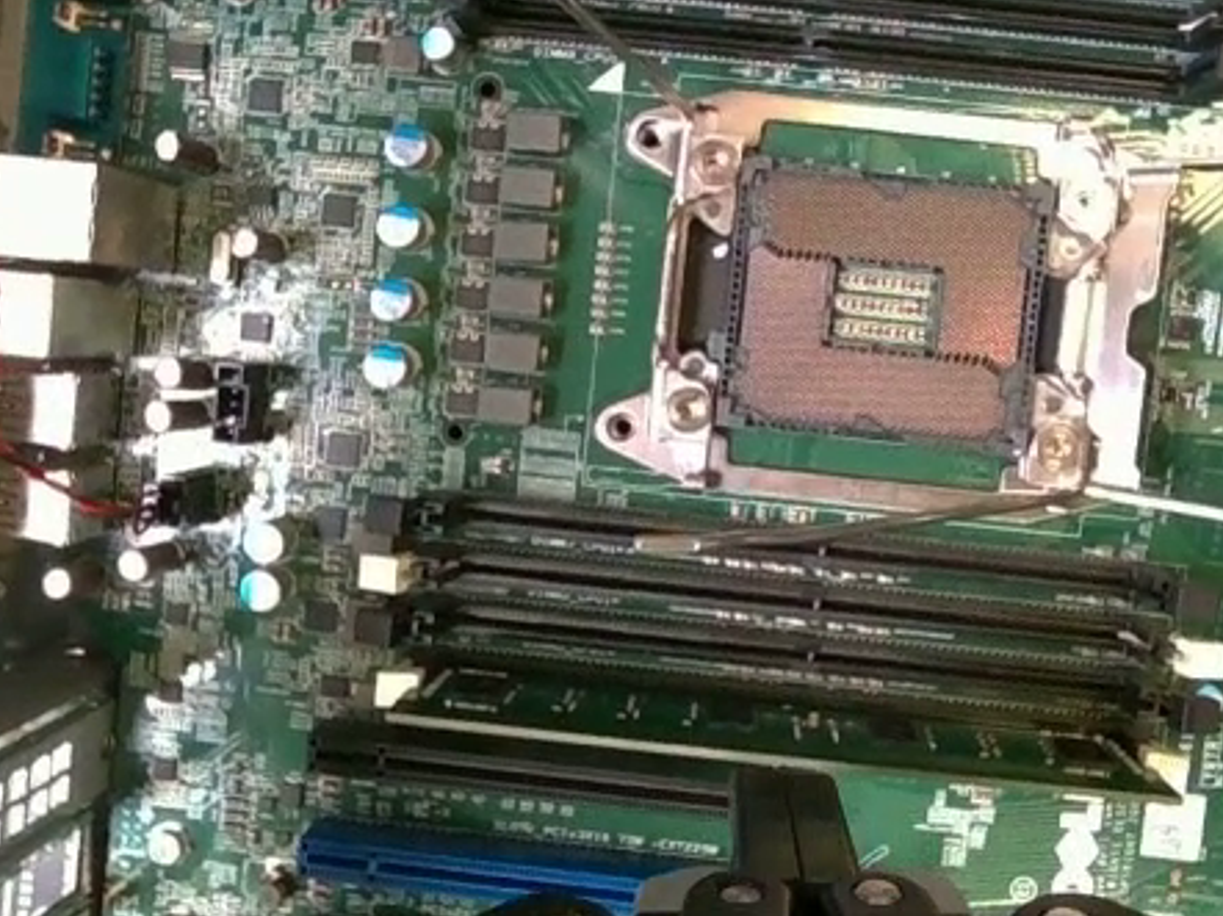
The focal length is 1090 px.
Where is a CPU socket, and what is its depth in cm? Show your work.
Location: (856, 305)
Edges: (663, 284), (1128, 333)
Apparent span = √((1128 − 663)² + (333 − 284)²) = 468 px
True span ≈ 8.6 cm
Depth = focal length × true span / apparent span = 1090 × 8.6 / 468 = 20.0 cm
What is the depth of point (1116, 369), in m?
0.197
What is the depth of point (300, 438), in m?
0.214
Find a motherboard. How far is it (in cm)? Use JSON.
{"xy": [1108, 211], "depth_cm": 20.3}
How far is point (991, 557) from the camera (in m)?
0.207
